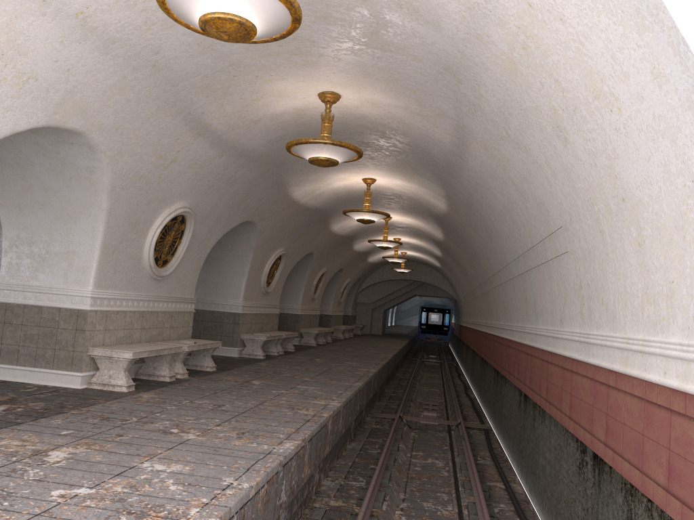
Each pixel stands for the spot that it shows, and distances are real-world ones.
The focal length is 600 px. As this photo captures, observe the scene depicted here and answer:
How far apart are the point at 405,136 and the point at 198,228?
3.79 m

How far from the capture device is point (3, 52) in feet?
15.9

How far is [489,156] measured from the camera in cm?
706

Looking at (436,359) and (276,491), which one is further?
(436,359)

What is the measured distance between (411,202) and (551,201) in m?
8.61

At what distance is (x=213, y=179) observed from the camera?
935 centimetres

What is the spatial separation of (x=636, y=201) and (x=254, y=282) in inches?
440

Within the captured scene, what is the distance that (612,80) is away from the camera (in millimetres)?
3401

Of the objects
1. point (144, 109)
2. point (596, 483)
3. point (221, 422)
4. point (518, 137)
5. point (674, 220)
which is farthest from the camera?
point (144, 109)

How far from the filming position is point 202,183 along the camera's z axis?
920 centimetres

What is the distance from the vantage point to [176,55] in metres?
6.15

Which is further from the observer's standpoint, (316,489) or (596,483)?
(316,489)

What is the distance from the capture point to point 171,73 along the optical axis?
641 cm

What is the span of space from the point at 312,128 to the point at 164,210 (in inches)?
99.5

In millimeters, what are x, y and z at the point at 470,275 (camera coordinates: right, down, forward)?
(3649, 452, 17828)

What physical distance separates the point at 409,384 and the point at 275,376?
27.2 feet

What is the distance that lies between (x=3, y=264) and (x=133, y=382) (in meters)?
2.28

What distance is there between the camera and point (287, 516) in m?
5.91

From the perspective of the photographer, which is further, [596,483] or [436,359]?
[436,359]

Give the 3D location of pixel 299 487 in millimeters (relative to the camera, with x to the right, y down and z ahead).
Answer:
(-443, 2138, 5652)

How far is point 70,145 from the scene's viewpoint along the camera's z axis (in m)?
6.66

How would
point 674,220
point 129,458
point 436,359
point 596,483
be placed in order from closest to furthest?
point 674,220
point 129,458
point 596,483
point 436,359

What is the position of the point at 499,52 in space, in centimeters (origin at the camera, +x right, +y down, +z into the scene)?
(118, -160, 463)
